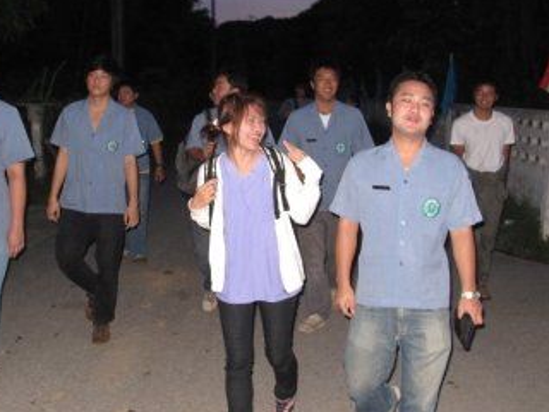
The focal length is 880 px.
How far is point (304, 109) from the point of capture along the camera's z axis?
6.82 meters

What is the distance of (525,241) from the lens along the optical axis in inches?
435

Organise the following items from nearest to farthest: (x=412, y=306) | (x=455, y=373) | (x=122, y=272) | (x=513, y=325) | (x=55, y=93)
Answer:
(x=412, y=306) → (x=455, y=373) → (x=513, y=325) → (x=122, y=272) → (x=55, y=93)

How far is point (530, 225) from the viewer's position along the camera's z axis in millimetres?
11862

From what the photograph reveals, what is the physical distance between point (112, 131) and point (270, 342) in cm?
242

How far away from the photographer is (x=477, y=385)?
5612 millimetres

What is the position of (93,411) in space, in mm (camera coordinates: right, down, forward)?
(-1032, 1168, 4975)

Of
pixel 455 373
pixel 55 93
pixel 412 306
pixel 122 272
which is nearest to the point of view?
pixel 412 306

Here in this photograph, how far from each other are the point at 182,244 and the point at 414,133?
694 cm

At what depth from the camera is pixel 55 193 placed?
20.1ft

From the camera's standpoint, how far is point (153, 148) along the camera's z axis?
9.26m

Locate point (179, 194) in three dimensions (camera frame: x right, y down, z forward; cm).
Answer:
(-171, -20, 1566)

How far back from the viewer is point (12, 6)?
1879 cm

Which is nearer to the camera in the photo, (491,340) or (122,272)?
(491,340)

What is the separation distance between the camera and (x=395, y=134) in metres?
3.91

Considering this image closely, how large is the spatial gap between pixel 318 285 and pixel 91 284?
1.76m

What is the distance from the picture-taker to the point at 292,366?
455cm

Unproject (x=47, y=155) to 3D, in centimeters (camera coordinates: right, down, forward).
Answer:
(-461, -103, 1756)

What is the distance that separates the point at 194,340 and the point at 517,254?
519 cm

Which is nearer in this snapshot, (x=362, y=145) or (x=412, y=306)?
(x=412, y=306)

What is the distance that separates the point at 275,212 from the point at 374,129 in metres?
42.1

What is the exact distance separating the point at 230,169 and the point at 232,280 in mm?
529

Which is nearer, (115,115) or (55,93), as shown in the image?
(115,115)
